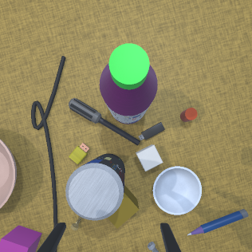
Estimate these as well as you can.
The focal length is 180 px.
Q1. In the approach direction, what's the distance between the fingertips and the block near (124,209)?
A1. Around 11.1cm to go.

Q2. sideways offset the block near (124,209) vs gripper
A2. 0.6cm right or so.

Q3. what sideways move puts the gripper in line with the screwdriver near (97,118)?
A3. 3.6cm left, roughly.

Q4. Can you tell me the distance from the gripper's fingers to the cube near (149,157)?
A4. roughly 14.7cm

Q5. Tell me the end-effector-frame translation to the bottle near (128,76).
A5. 1.1cm right, 10.4cm up and 3.0cm forward, relative to the hand.

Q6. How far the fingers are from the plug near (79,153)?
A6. It's 17.4cm.

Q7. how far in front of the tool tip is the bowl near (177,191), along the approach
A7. 15.4cm ahead.

